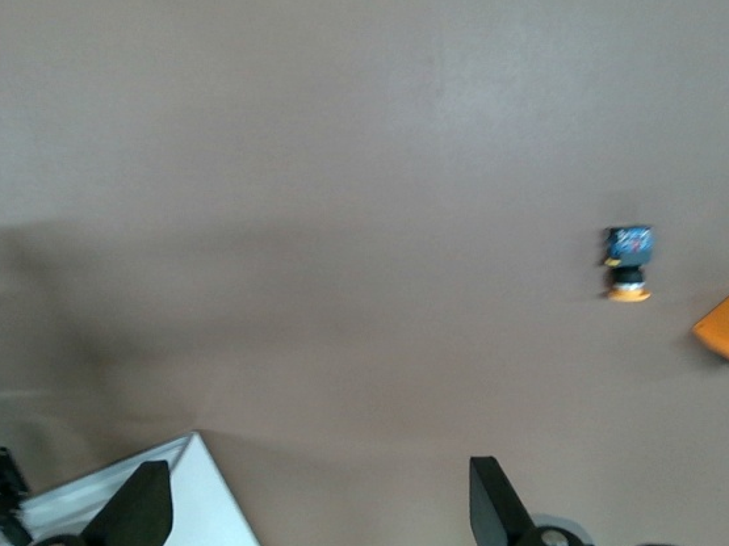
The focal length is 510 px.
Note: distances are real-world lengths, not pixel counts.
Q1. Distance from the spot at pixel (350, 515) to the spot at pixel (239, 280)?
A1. 12.9 inches

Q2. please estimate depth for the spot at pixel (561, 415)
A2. 23.7 inches

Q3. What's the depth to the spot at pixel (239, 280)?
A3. 22.2 inches

